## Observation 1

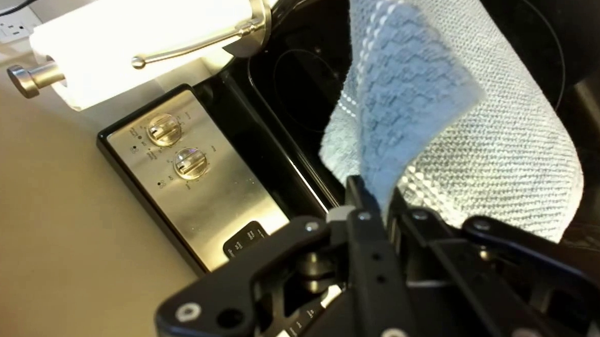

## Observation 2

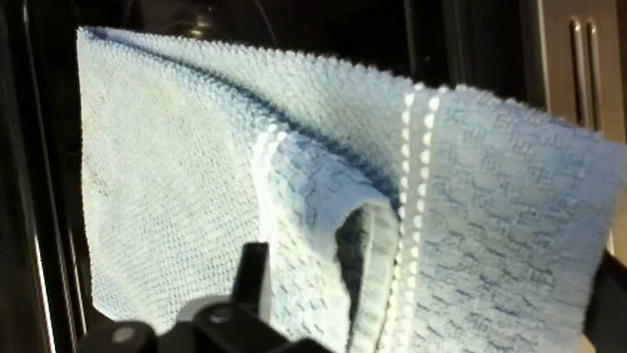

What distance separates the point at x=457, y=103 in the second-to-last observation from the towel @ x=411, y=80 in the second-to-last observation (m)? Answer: They're about 0.019 m apart.
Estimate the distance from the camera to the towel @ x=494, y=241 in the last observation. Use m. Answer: Its depth is about 0.162 m.
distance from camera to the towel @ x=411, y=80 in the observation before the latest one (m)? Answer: Around 0.145 m.
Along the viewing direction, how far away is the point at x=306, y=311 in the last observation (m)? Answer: About 0.208 m.
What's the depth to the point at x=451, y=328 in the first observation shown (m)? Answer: Approximately 0.083 m.
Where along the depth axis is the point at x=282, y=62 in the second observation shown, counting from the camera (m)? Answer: Its depth is about 0.229 m.
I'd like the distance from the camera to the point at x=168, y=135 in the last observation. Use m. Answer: That's 0.307 m.
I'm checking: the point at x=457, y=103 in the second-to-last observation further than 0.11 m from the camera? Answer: Yes
